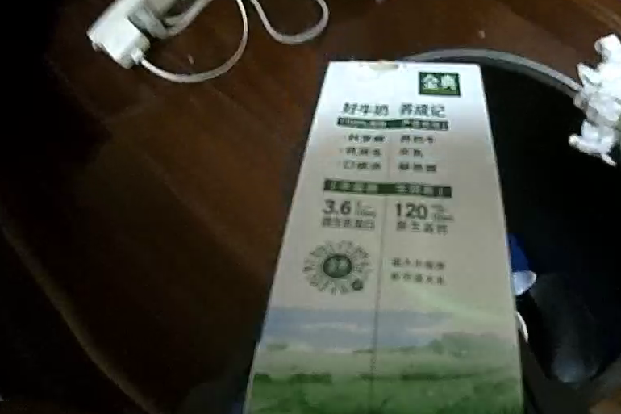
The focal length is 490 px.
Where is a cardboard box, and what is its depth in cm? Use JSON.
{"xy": [388, 355], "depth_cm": 9.4}
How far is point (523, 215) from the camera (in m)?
0.447
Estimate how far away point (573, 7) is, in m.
0.644
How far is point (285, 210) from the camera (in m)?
0.534
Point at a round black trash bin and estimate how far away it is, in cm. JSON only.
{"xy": [594, 242], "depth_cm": 36.9}
